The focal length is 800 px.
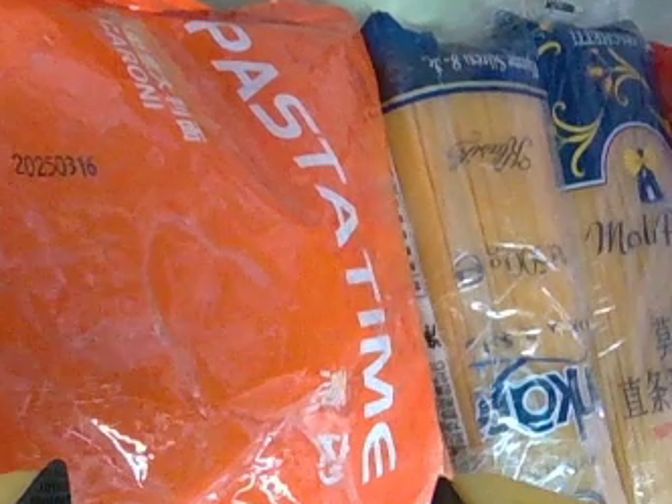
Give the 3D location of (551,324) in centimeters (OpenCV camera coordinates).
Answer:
(6.8, 2.3, 26.3)

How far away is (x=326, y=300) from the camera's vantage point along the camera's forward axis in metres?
0.172

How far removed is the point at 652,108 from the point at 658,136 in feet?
0.039

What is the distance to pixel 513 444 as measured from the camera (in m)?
0.254

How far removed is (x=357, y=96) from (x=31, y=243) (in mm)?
126

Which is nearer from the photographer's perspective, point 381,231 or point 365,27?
point 381,231

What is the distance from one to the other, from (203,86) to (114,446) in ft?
0.299

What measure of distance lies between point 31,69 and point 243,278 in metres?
0.056

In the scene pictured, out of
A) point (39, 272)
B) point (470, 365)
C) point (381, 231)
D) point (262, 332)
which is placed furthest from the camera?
point (470, 365)

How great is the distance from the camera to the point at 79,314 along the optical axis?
0.128 m

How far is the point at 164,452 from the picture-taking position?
0.445 feet

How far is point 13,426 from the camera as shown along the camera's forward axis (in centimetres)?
11.6

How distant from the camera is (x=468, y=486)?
87 millimetres

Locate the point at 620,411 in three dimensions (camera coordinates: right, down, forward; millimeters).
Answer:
(99, 56, 296)

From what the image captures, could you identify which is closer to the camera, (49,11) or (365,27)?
(49,11)

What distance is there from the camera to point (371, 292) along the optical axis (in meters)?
0.188

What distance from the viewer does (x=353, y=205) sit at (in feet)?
0.638

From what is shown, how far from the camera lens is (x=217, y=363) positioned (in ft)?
0.480

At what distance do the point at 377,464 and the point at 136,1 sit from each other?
13.0 cm

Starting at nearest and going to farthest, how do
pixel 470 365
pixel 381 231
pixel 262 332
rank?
1. pixel 262 332
2. pixel 381 231
3. pixel 470 365

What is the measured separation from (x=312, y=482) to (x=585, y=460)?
129 mm

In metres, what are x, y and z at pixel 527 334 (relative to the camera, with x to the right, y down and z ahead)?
(0.059, 0.026, 0.260)
